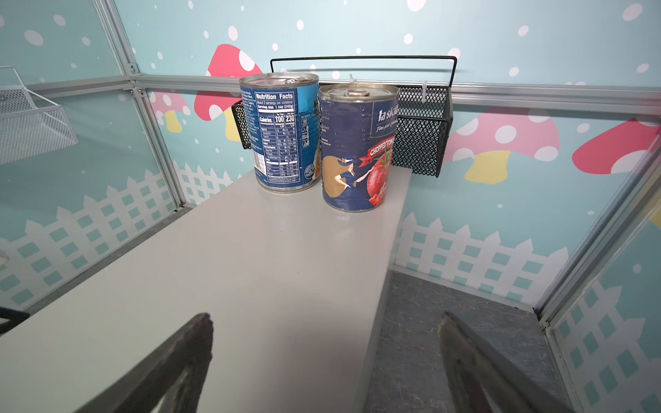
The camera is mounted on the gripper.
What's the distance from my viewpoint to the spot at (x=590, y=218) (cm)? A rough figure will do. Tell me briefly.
The spot at (x=590, y=218) lies at roughly 43 centimeters from the camera.
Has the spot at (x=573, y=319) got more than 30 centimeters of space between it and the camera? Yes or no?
yes
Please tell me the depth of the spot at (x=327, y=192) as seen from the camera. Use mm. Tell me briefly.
Along the camera's viewing axis, the spot at (x=327, y=192) is 249 millimeters out.
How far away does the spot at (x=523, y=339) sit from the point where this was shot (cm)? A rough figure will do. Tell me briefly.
The spot at (x=523, y=339) is at a depth of 48 centimeters.
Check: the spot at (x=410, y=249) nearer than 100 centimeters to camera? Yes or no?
yes
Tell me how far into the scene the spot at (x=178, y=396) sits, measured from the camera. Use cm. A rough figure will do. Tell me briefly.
The distance from the camera to the spot at (x=178, y=396) is 8 centimeters.
